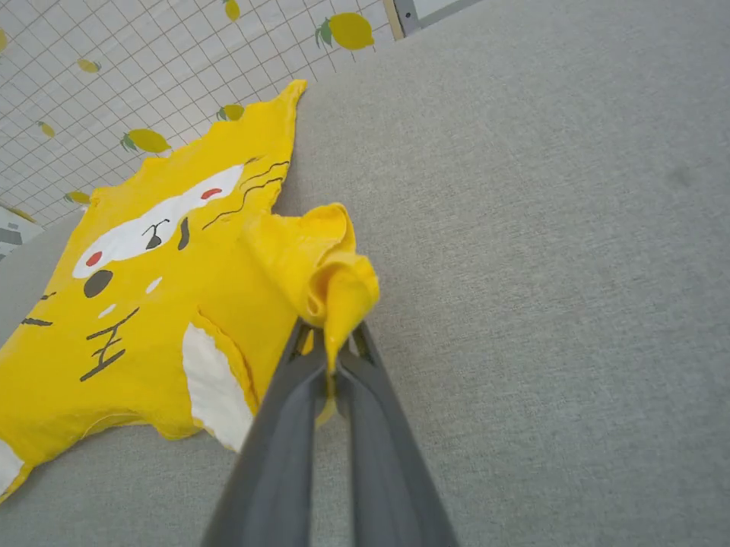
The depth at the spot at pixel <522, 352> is 18.5 centimetres.
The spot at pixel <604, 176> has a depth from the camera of 21.7 centimetres.
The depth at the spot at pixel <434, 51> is 35.4 centimetres.
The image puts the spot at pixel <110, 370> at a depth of 23.5 centimetres.
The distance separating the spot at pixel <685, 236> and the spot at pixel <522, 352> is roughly 9.0 centimetres.
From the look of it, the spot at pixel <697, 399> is 15.6 centimetres from the camera.
